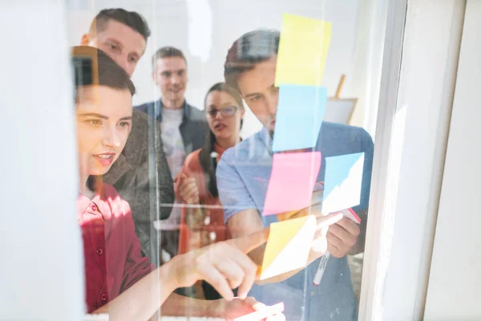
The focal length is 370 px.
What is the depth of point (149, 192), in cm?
42.9
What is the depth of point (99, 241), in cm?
42.7
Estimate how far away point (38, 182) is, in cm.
40.2
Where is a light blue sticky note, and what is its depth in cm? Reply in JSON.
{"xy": [298, 116], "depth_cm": 41.8}
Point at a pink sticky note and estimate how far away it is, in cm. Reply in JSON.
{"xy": [291, 181], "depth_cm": 42.9}
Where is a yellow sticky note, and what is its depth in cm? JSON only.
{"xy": [302, 50], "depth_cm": 40.5}
